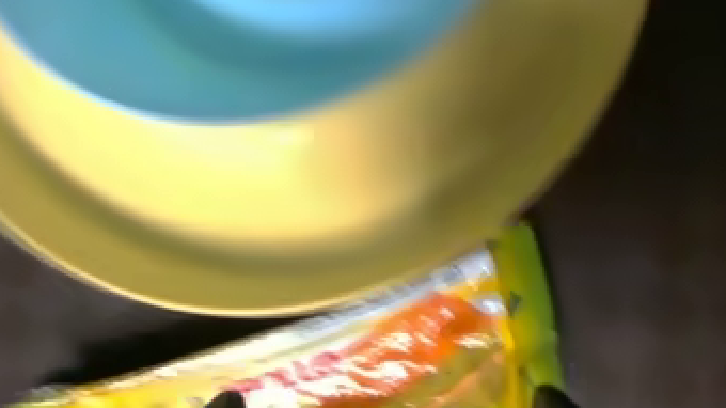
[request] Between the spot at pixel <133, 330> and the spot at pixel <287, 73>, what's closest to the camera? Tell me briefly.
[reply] Closer: the spot at pixel <287, 73>
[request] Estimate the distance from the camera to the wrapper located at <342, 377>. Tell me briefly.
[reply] Around 16.4 cm.
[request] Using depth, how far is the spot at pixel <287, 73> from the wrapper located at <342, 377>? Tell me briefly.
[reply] 7.2 cm
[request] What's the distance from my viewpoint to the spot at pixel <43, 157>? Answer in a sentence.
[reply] Its depth is about 17.8 cm.
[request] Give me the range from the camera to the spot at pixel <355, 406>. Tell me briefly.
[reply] Estimated at 16.4 cm.
